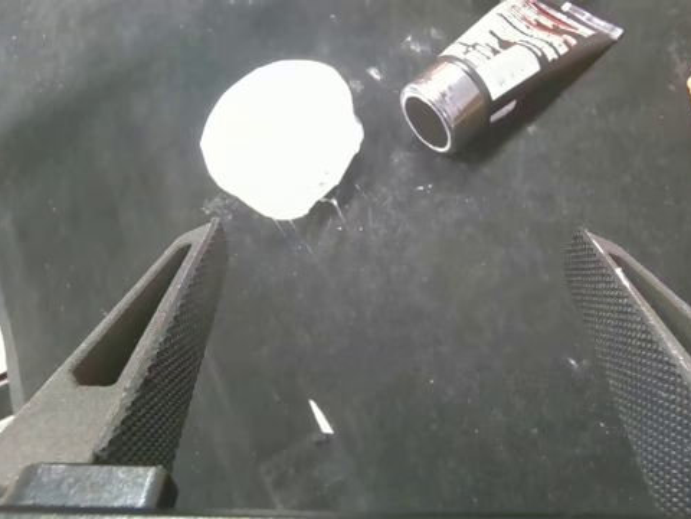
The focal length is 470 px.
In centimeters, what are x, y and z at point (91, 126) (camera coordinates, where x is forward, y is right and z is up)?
(42.8, -22.8, 12.0)

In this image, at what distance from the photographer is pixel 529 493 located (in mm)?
212

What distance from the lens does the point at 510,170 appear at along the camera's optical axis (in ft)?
0.893

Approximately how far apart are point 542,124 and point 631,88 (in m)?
0.052

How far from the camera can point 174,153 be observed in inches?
14.84

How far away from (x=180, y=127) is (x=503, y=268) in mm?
280

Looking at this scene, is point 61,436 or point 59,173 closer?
point 61,436

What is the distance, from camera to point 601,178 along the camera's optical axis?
0.251 m

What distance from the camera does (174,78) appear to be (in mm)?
410

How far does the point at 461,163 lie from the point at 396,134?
1.99 inches

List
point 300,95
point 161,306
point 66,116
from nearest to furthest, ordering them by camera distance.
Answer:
point 161,306 → point 300,95 → point 66,116

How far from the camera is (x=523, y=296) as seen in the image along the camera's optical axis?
245mm

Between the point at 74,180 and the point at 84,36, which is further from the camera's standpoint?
the point at 84,36

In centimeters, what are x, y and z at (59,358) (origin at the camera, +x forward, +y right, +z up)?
(34.6, -20.8, -7.2)

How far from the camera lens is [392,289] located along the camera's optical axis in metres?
0.273

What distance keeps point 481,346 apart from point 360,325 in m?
0.069

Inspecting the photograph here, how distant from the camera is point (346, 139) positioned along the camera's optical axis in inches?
11.70

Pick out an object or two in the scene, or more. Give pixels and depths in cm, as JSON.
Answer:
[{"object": "disc", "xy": [281, 136], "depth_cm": 30.2}]
